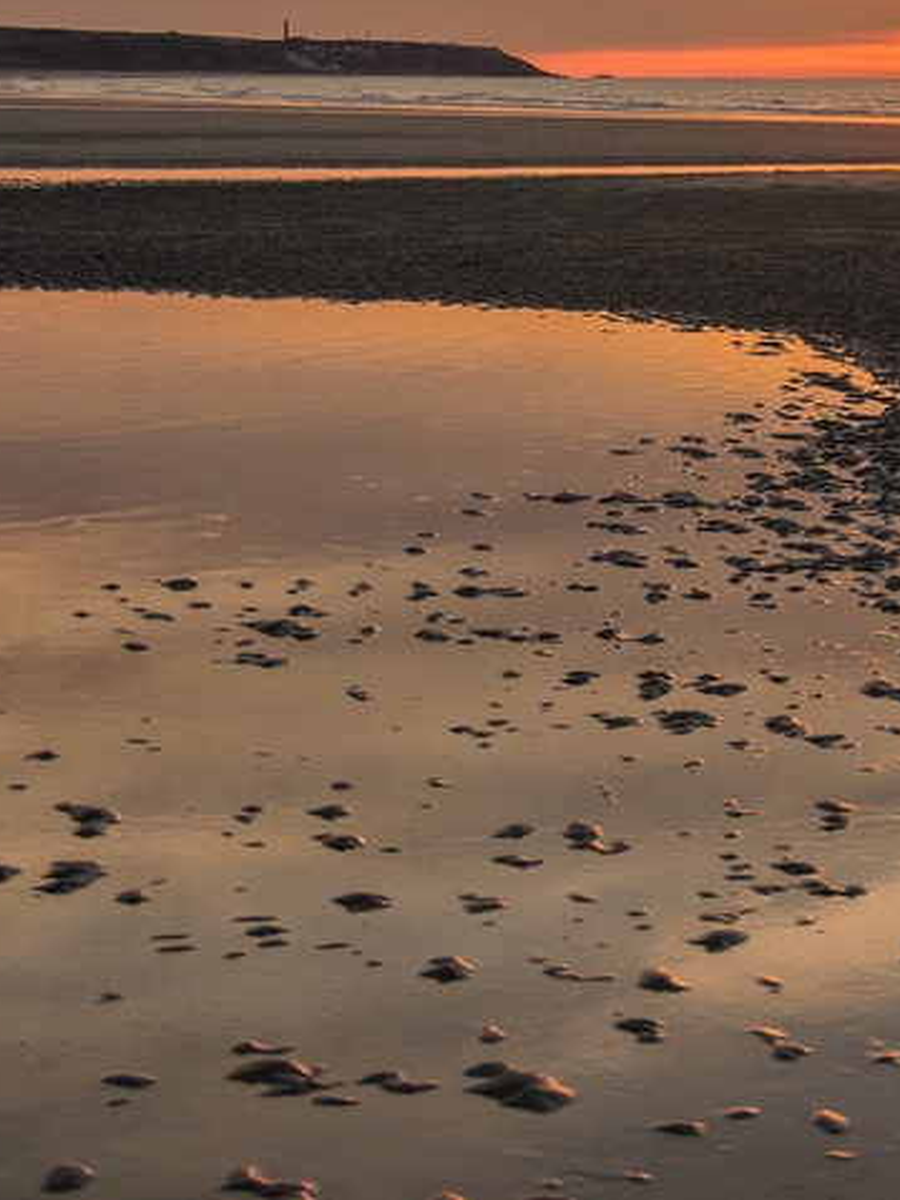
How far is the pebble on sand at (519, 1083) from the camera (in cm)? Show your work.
Edge pixels: (464, 1072), (571, 1101)
Real size ~ 20.8 cm
Size in the image = sqrt((571 - 464)**2 + (1101 - 1072)**2) = 111 px
Focal length ~ 2270 px
Depth = focal length * real size / size in the image = 2270 * 20.8 / 111 = 425.4 cm
